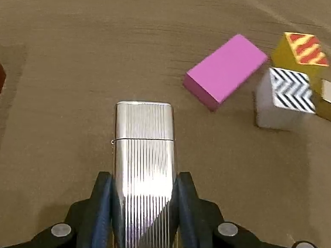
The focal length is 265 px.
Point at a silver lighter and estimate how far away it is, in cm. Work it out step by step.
Location: (144, 177)
Edge pixels: (113, 192), (173, 191)
Apparent span = sqrt((173 - 113)^2 + (192 - 191)^2) = 60 px
Physical span ≈ 2.5 cm
Distance from the camera = focal length * physical span / apparent span = 265 * 2.5 / 60 = 11.0 cm
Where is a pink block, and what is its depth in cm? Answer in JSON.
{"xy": [226, 71], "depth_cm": 17.3}
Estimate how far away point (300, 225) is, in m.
0.144
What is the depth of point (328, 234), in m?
0.139
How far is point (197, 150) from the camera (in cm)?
16.8
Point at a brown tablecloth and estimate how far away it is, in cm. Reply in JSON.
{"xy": [104, 2], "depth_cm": 22.9}
